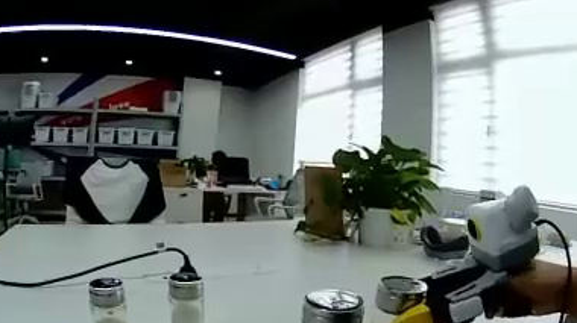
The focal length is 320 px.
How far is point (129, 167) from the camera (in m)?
1.325
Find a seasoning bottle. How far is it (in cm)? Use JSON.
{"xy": [331, 311], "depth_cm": 24.2}
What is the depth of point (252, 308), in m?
0.505
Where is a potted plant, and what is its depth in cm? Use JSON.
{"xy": [387, 182], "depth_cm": 95.0}
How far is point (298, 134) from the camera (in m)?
4.528
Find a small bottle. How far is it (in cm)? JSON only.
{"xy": [108, 304], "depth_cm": 31.0}
